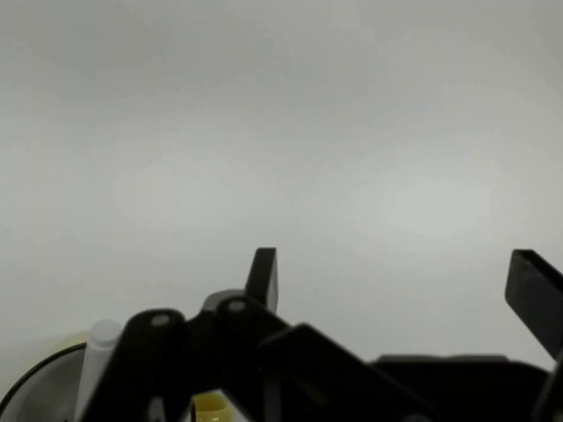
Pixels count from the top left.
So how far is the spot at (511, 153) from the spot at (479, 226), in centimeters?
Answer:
10.3
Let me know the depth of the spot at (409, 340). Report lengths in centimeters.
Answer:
40.4
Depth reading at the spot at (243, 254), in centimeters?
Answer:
35.1
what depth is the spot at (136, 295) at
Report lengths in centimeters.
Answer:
31.9
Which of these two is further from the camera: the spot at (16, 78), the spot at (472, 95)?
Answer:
spot at (472, 95)
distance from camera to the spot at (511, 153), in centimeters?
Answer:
48.2
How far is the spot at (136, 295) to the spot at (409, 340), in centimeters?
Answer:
25.0
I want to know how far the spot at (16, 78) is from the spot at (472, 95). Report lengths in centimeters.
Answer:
42.4
